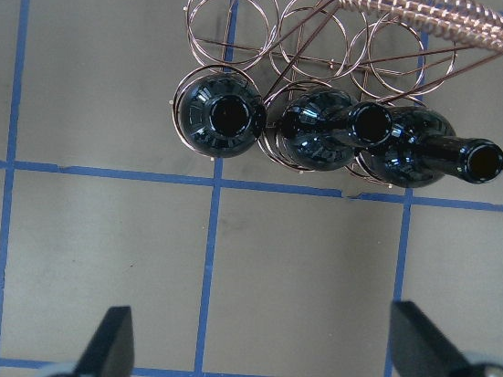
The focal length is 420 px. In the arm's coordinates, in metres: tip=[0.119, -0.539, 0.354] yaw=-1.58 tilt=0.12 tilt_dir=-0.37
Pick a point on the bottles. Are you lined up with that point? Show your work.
Bottles: at (220, 117)
Where the gripper would land: (225, 212)
Offset right in the picture ~ -0.011 m
Offset up in the picture ~ 0.086 m
Picture right, in the arm's axes = (cos(yaw), sin(yaw)) = (cos(-1.58), sin(-1.58)) = (-0.009, -1.000)
Picture up, in the arm's axes = (-sin(yaw), cos(yaw)) = (1.000, -0.009)
Move = offset right * picture right + offset up * picture up = -0.011 * (-0.009, -1.000) + 0.086 * (1.000, -0.009) = (0.086, 0.010) m
New position = tip + move = (0.119, -0.539) + (0.086, 0.010) = (0.205, -0.529) m
Length of the move = sqrt(0.086**2 + 0.010**2) = 0.087 m
Lined up (within 0.02 m)? 0.087 >= 0.02, so no
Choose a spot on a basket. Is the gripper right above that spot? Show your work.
Basket: at (234, 11)
Where the gripper would land: (225, 212)
Offset right in the picture ~ 0.013 m
Offset up in the picture ~ 0.241 m
Picture right, in the arm's axes = (cos(yaw), sin(yaw)) = (cos(-1.58), sin(-1.58)) = (-0.009, -1.000)
Picture up, in the arm's axes = (-sin(yaw), cos(yaw)) = (1.000, -0.009)
Move = offset right * picture right + offset up * picture up = 0.013 * (-0.009, -1.000) + 0.241 * (1.000, -0.009) = (0.241, -0.015) m
New position = tip + move = (0.119, -0.539) + (0.241, -0.015) = (0.360, -0.554) m
Length of the move = sqrt(0.241**2 + (-0.015)**2) = 0.241 m
Lined up (within 0.02 m)? 0.241 >= 0.02, so no
